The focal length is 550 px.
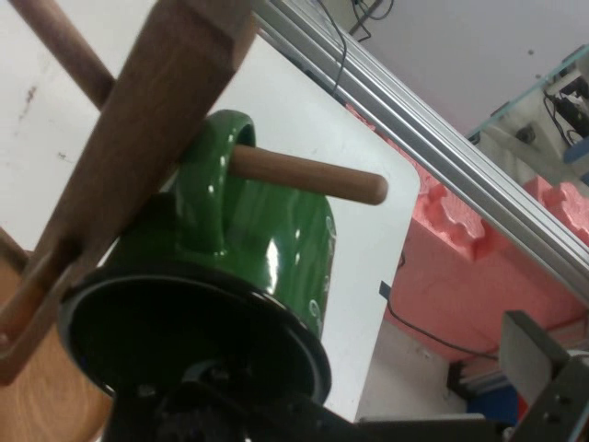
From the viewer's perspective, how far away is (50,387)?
36.9 cm

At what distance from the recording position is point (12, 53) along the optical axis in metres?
0.48

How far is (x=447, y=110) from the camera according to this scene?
109.7 cm

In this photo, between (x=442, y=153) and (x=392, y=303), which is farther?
(x=392, y=303)

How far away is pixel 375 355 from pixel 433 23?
2.452 ft

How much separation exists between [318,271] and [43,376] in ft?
0.86

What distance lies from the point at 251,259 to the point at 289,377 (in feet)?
0.14

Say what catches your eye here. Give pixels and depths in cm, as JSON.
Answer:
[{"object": "round peg", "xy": [307, 175], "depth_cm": 15.7}]

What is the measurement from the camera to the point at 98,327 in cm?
19.1

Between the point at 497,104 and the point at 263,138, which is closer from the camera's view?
the point at 263,138

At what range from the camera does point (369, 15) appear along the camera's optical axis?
1.00 meters

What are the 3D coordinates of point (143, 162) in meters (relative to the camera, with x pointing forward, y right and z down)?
(0.159, -0.043, -0.017)

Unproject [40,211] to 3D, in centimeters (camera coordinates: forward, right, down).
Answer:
(43.0, -19.5, -0.7)

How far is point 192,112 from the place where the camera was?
0.464 feet

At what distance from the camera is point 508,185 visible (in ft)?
3.17

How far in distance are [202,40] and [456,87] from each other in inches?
39.59

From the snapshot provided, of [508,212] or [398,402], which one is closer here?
[508,212]

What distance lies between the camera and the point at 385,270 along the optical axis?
60.6cm
